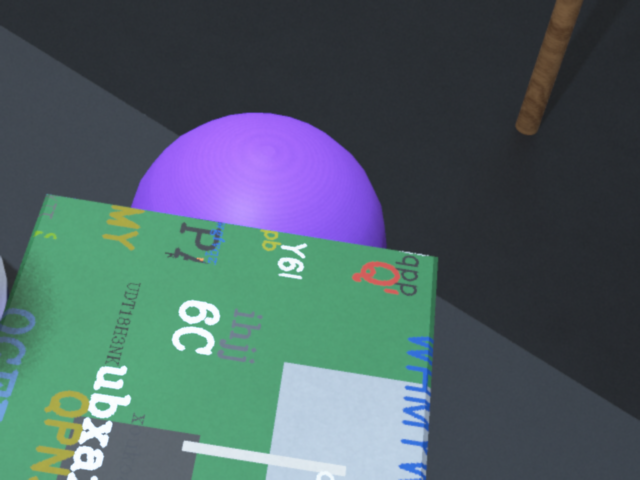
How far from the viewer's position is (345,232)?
1.031 ft

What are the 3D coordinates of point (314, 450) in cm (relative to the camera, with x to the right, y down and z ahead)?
(-0.1, 2.8, 15.8)

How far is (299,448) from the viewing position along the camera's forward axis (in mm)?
158

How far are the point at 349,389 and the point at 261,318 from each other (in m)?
0.017

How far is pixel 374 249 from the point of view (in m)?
0.183

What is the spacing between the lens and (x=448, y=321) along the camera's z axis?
379 millimetres

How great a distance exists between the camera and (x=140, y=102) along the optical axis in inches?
55.58

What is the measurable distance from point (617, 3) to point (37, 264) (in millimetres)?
1587

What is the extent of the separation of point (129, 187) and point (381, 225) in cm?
10.7

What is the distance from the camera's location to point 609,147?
4.787 feet

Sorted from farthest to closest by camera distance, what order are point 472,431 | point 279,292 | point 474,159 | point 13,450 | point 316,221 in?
1. point 474,159
2. point 472,431
3. point 316,221
4. point 279,292
5. point 13,450

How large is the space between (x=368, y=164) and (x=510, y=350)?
3.354 feet

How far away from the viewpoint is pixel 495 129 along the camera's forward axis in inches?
57.31

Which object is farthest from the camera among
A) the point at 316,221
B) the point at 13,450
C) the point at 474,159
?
the point at 474,159

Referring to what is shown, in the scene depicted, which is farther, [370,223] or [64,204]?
[370,223]

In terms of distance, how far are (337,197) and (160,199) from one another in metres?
0.047

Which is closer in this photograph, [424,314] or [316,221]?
[424,314]

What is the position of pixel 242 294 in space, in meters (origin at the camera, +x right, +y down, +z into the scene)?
(-0.011, 0.008, 0.174)

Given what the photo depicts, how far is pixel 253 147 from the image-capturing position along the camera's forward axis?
0.314 metres

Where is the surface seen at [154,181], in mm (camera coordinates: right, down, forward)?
(-44, -16, 322)

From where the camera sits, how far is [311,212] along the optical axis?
30.9 centimetres

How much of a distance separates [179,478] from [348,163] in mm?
183
